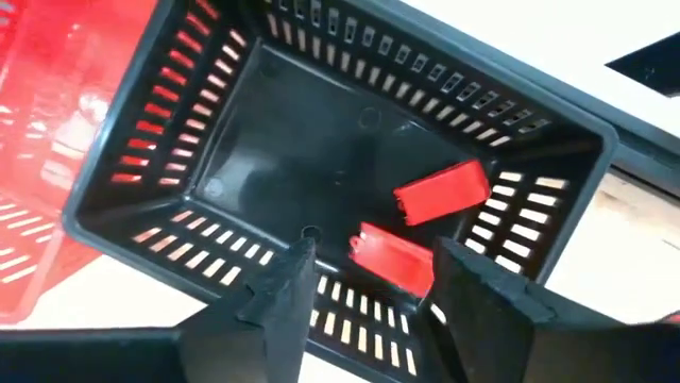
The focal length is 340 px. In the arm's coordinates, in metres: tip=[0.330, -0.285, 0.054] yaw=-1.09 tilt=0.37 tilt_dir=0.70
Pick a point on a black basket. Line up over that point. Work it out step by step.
Black basket: pixel (295, 104)
Where the gripper would land: (378, 234)
Gap right in the image ≈ -0.039 m
Gap up in the image ≈ 0.060 m
Image right, in the arm's axes = (cos(yaw), sin(yaw)) = (cos(-1.09), sin(-1.09)) = (0.462, -0.887)
Image up, in the arm's axes = (-sin(yaw), cos(yaw)) = (0.887, 0.462)
Move = gap right × image right + gap up × image up = -0.039 × (0.462, -0.887) + 0.060 × (0.887, 0.462) = (0.035, 0.062) m
Goal = tip + move = (0.330, -0.285) + (0.035, 0.062) = (0.365, -0.223) m
Distance to move = √(0.035² + 0.062²) = 0.071 m
Lined up before the move (within 0.02 m)? 0.071 ≥ 0.02, so no
